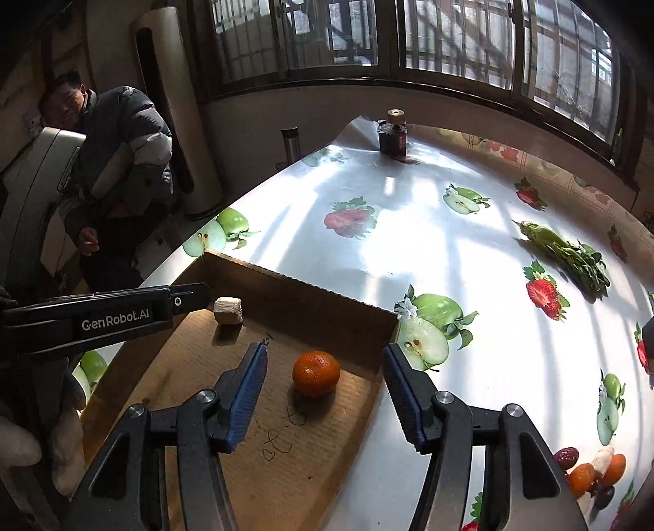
Prompt: Sweeping your eyes across this photo in one direction, from which side, right or left, should you start so that the tall beige floor-standing cylinder @ 176,110 is seen before the orange @ 315,374?
Response: Left.

Prompt: If a robot sorting these two by position mixed up its rule and ordered them left-to-right instead of right-to-left, which comes first, the tall beige floor-standing cylinder @ 176,110 or the orange @ 315,374?
Response: The tall beige floor-standing cylinder.

Prompt: If a ripple spread out evenly in all directions from the camera, which object would it pass first, the orange @ 315,374 or the tall beige floor-standing cylinder @ 176,110?
Response: The orange.

Prompt: If a radar at the camera scanned the scene, which of the orange @ 315,374 or the tall beige floor-standing cylinder @ 176,110 would give the shorter echo delay?
Response: The orange.

